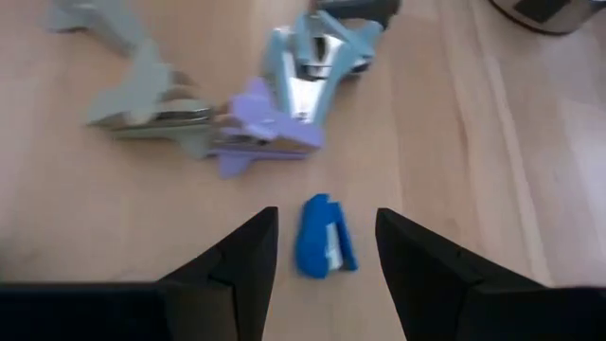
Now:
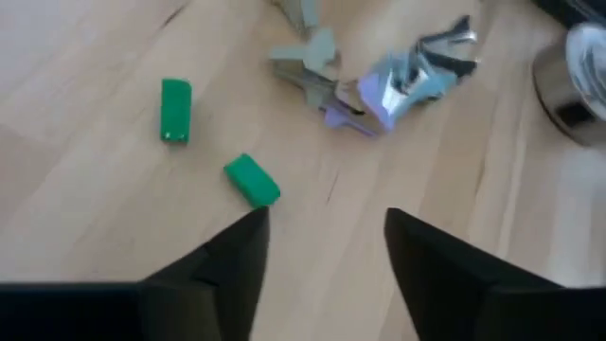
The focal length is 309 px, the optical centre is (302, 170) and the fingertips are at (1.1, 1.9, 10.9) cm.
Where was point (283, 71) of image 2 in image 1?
[122, 130]
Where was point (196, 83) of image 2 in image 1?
out of view
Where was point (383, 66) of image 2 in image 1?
[273, 52]
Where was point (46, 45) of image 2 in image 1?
out of view
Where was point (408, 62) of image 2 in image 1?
[308, 33]
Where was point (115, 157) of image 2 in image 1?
out of view
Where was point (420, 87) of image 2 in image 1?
[338, 60]
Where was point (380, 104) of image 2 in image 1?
[289, 115]
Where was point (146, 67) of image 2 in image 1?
out of view
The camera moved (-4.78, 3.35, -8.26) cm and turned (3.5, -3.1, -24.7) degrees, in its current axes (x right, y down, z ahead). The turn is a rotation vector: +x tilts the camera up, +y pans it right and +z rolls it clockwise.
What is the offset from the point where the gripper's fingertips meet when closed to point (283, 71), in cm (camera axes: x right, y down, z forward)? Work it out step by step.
Match in image 1: (122, 130)
Lens distortion: small
Corrected for the turn = (122, 130) rotated by (-3.5, 3.1, 24.7) degrees = (173, 84)
Disparity in x = 173 − 283 = -110 px
Pixels from centre = 173 − 302 = -129 px
Depth = (focal length × move right − pixels from centre × move ahead) ÷ disparity = (309 × (-4.78) − (-129) × (-8.26)) ÷ (-110) = (-1477.02 − 1065.54) ÷ (-110) = -2542.56 ÷ (-110) = 23.1 cm
Right of the camera = (x − centre x) × depth ÷ focal length = (283 − 302) × 23.1 ÷ 309 = -1.4 cm
Down from the camera = (y − centre y) × depth ÷ focal length = (71 − 170) × 23.1 ÷ 309 = -7.4 cm
From the fingertips = (right, down, depth) − fingertips = (-1.4, -7.4, 23.1) − (1.1, 1.9, 10.9) = (-2.5, -9.3, 12.2) cm
Would the fingertips close on that exact spot? no
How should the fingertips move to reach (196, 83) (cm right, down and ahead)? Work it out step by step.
Match in image 1: out of view, so can't triangulate
Depth by eye ≈ 21.9 cm
Right of the camera = (x − centre x) × depth ÷ focal length = (196 − 302) × 21.9 ÷ 309 = -7.5 cm
Down from the camera = (y − centre y) × depth ÷ focal length = (83 − 170) × 21.9 ÷ 309 = -6.2 cm
From the fingertips = (right, down, depth) − fingertips = (-7.5, -6.2, 21.9) − (1.1, 1.9, 10.9) = (-8.6, -8.1, 11.0) cm
Would the fingertips close on that exact spot? no
